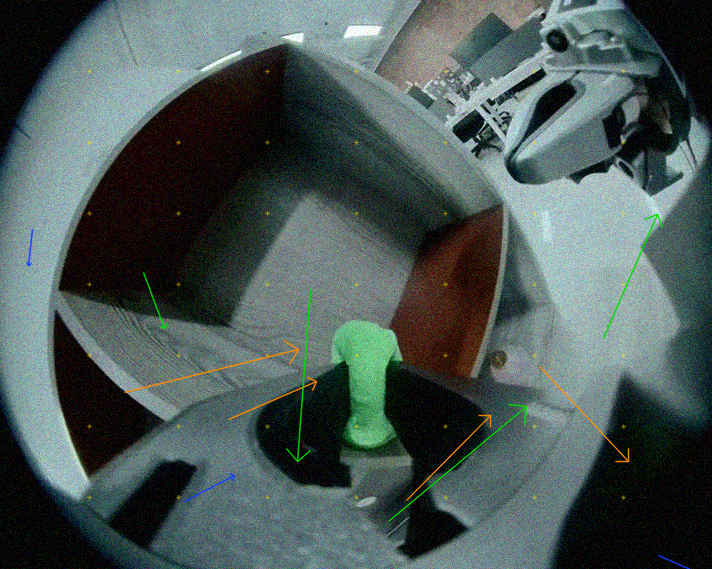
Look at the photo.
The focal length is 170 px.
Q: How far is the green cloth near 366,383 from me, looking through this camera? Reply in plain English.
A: Somewhere near 8.5 cm.
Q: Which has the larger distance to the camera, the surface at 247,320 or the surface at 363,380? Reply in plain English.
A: It's the surface at 247,320.
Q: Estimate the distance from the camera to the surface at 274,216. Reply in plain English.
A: Roughly 17.7 cm from the viewpoint.
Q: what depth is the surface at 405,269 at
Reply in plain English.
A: Close to 24.3 cm.
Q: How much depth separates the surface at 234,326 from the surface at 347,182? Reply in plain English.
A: The gap is 5.8 cm.
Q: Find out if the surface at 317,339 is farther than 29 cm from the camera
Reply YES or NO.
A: NO
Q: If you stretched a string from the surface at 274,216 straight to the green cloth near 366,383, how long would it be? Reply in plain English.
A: Looks like 19.4 cm.
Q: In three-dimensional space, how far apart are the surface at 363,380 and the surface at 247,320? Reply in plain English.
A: I get 14.6 cm.
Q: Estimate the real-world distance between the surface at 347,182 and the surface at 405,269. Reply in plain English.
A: About 15.0 cm apart.
